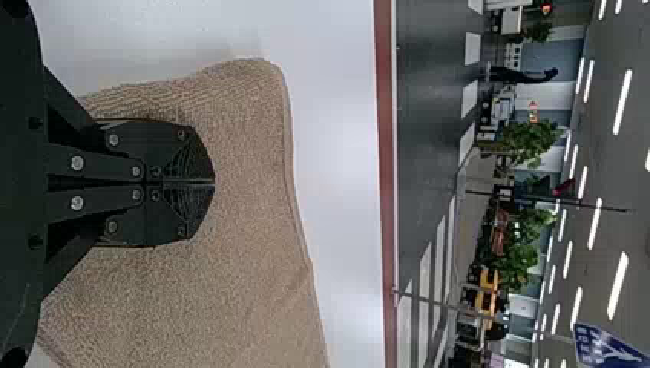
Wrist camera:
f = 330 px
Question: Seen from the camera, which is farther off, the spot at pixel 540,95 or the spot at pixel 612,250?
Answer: The spot at pixel 540,95.

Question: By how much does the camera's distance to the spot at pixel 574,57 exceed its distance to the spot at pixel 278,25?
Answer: Around 1031 cm.

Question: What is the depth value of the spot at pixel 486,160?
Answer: Around 865 cm.

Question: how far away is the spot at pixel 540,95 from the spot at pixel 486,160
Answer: Around 445 cm.

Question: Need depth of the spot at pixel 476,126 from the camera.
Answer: Around 786 cm.

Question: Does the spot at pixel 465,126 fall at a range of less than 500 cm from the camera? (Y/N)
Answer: N.

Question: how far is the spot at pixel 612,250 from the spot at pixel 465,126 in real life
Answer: Around 332 cm.

